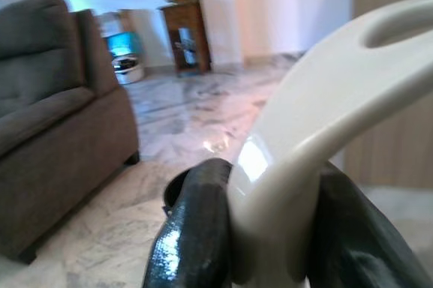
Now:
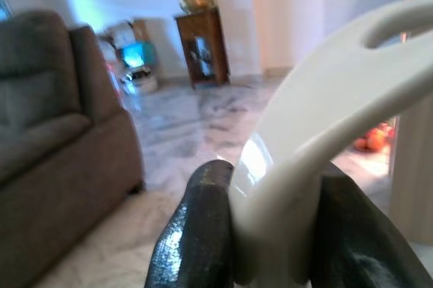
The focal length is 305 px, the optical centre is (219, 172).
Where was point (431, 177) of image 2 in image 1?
[376, 128]
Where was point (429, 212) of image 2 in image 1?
[376, 158]
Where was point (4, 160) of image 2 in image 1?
[27, 121]
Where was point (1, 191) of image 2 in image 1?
[25, 147]
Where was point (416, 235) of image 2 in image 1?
[368, 179]
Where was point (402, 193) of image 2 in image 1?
[355, 144]
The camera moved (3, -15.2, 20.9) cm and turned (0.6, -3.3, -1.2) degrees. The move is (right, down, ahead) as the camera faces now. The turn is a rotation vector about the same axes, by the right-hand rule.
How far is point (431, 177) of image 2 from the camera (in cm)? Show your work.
Match in image 1: (376, 128)
Lens distortion: small
Corrected for the turn = (376, 128) rotated by (-0.6, 3.3, 1.2) degrees = (400, 133)
Shift in y = 133 − 177 = -44 px
Pixels from centre = 133 − 172 = -39 px
Depth = (focal length × move down − pixels from centre × move ahead) ÷ shift = (305 × (-15.2) − (-39) × 20.9) ÷ (-44) = (-4636 − (-815.1)) ÷ (-44) = -3820.9 ÷ (-44) = 86.8 cm
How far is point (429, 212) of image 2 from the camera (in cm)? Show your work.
Match in image 1: (376, 158)
Lens distortion: small
Corrected for the turn = (376, 158) rotated by (-0.6, 3.3, 1.2) degrees = (399, 164)
Shift in y = 164 − 212 = -48 px
Pixels from centre = 164 − 172 = -8 px
Depth = (focal length × move down − pixels from centre × move ahead) ÷ shift = (305 × (-15.2) − (-8) × 20.9) ÷ (-48) = (-4636 − (-167.2)) ÷ (-48) = -4468.8 ÷ (-48) = 93.1 cm
